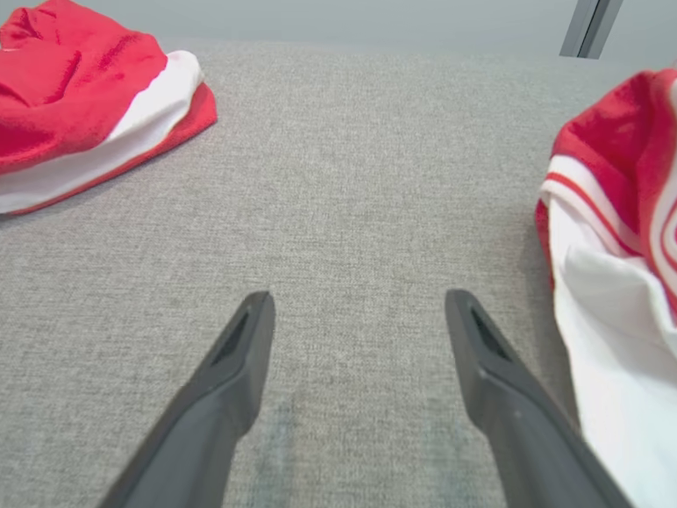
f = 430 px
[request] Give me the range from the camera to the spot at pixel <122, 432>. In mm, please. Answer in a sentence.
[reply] It's about 131 mm away.
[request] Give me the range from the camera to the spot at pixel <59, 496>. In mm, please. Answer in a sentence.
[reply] It's about 121 mm away.
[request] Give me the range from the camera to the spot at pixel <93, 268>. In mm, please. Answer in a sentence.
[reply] It's about 174 mm away.
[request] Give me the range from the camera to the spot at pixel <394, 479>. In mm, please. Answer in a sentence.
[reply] It's about 120 mm away.
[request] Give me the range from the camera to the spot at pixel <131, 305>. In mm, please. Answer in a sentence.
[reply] It's about 162 mm away.
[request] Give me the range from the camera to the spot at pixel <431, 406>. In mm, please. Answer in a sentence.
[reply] It's about 133 mm away.
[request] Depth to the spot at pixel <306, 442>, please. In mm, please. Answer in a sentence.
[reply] It's roughly 127 mm from the lens.
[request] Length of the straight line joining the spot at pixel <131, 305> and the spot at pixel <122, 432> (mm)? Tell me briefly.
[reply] About 47 mm apart.
